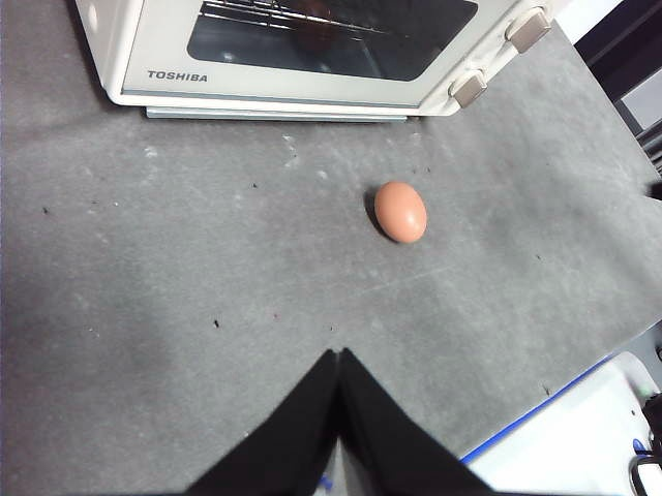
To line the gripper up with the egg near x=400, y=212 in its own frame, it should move 5.4 centimetres to the right and 4.5 centimetres down.
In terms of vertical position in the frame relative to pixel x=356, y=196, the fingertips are further down.
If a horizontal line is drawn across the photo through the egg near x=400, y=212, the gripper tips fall below it.
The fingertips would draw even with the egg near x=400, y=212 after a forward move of 29.7 centimetres.
